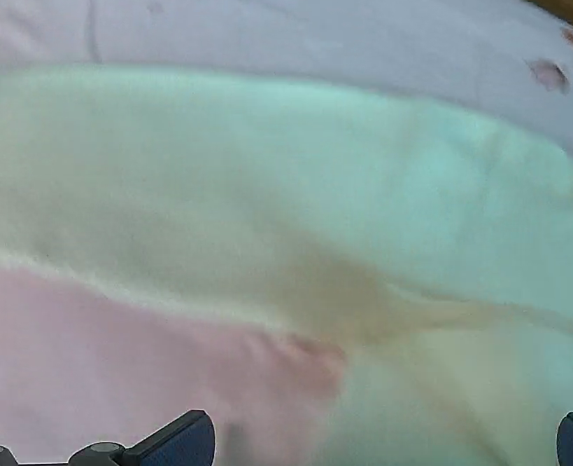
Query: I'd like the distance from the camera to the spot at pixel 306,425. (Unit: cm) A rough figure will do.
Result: Approx. 16 cm
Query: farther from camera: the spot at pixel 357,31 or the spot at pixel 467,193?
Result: The spot at pixel 357,31
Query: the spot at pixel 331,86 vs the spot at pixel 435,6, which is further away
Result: The spot at pixel 435,6
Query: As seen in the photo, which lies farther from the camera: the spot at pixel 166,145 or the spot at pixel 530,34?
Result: The spot at pixel 530,34
